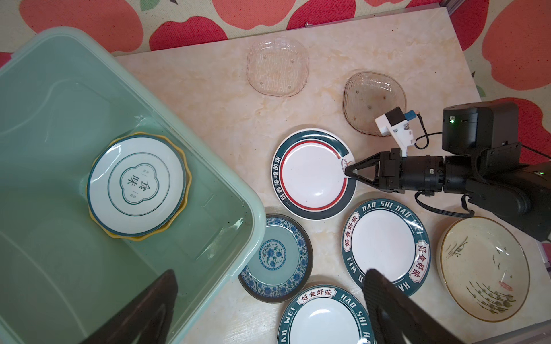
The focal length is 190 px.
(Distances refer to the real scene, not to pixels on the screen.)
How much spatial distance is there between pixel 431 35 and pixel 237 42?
494 millimetres

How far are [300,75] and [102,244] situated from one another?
50.5 centimetres

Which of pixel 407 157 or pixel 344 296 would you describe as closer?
pixel 407 157

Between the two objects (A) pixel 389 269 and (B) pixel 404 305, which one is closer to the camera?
(B) pixel 404 305

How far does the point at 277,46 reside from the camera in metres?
0.47

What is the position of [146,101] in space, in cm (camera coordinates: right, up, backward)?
(-14.8, 7.5, -22.8)

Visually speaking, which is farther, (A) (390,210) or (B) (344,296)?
(A) (390,210)

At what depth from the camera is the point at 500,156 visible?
0.785 ft

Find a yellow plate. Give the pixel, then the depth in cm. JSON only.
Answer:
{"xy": [185, 199], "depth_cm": 37.0}

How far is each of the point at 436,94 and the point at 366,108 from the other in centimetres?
18.2

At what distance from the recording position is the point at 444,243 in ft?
1.30

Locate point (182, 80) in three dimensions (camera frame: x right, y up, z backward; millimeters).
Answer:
(-203, 190, -442)

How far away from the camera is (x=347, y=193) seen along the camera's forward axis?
1.336 feet

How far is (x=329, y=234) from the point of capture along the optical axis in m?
0.40

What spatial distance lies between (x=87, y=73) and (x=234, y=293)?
420 millimetres

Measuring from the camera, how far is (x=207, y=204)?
395mm

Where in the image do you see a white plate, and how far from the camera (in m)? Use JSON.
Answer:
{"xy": [137, 184], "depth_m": 0.375}

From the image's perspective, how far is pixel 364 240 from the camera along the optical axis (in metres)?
0.40

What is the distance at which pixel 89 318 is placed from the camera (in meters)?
0.23
